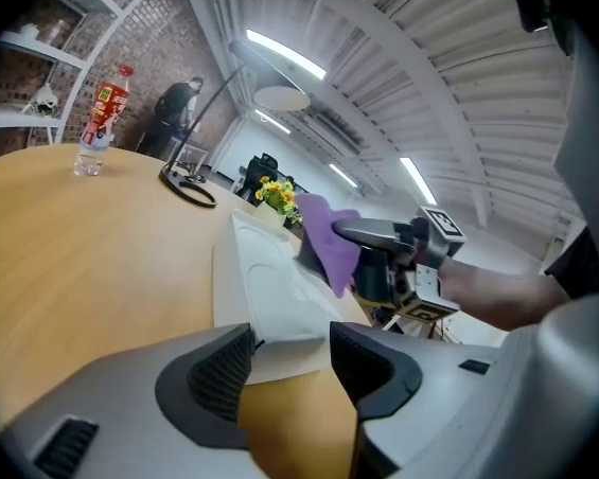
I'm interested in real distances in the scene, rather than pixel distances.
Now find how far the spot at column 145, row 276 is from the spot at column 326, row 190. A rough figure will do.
5.4 metres or so.
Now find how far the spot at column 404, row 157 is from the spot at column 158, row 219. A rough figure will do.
3.0 metres or so.
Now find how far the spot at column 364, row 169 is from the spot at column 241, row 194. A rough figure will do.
3.9 metres or so.
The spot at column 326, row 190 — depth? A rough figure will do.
Maybe 5.2 metres.
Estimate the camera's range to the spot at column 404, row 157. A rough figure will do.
It's roughly 2.2 metres from the lens.
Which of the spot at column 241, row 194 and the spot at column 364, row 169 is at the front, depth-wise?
The spot at column 241, row 194 is nearer the lens.
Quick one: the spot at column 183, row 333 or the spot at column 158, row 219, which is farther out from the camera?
The spot at column 158, row 219 is the farther one.
